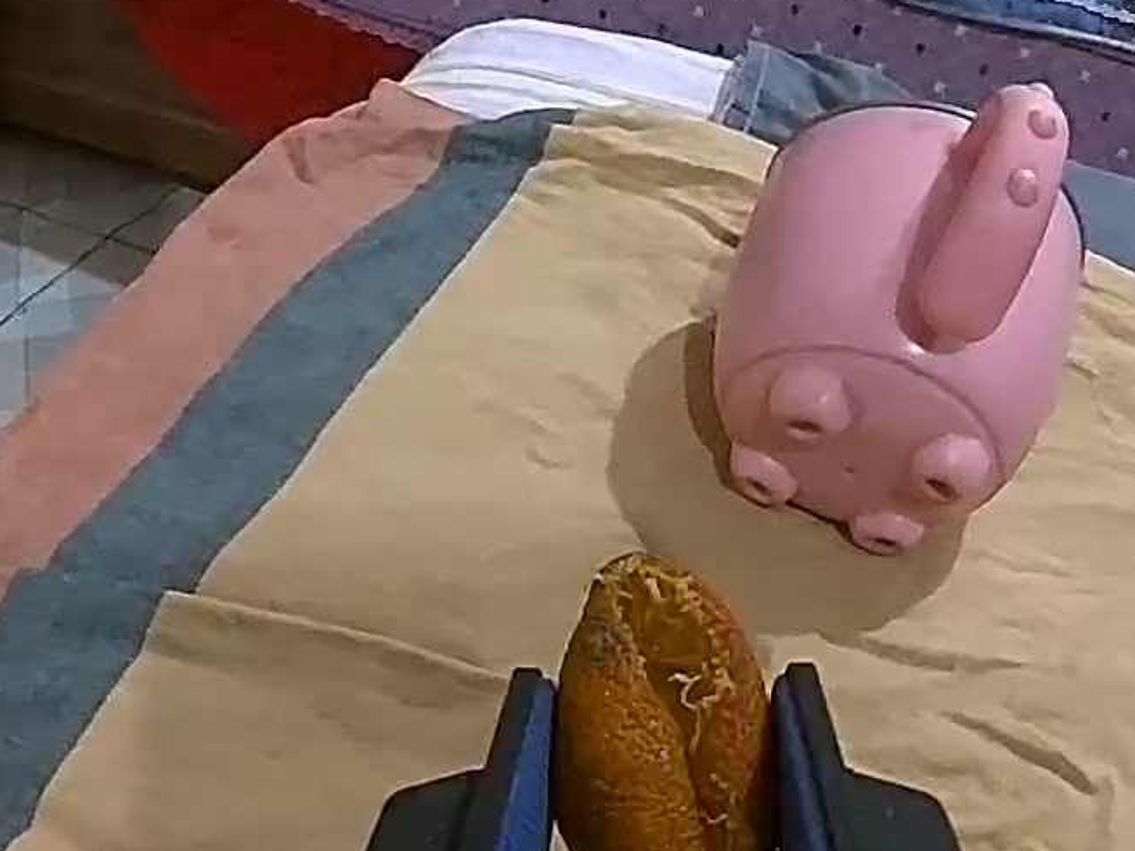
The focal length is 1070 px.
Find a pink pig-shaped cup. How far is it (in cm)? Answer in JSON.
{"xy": [895, 350], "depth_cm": 18.8}
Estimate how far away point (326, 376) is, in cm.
22.1
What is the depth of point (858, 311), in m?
0.189
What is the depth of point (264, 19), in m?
0.889
